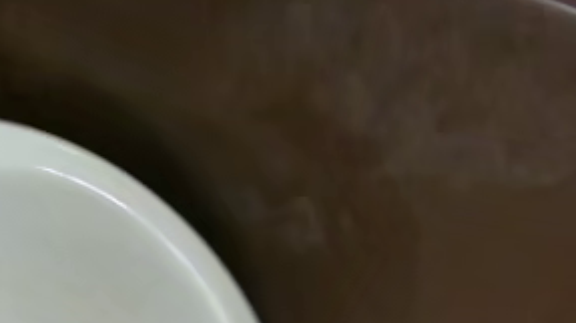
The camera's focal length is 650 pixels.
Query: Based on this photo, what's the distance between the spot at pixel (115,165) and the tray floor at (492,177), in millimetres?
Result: I'd say 102 millimetres.
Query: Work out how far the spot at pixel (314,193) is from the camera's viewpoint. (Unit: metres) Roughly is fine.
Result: Approximately 0.18 metres.
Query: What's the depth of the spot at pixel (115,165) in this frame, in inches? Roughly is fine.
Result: That's 7 inches.
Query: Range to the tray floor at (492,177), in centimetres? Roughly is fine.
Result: Roughly 18 centimetres from the viewpoint.
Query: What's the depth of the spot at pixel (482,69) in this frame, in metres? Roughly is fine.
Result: It's about 0.18 metres away.
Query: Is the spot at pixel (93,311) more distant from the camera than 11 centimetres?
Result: yes
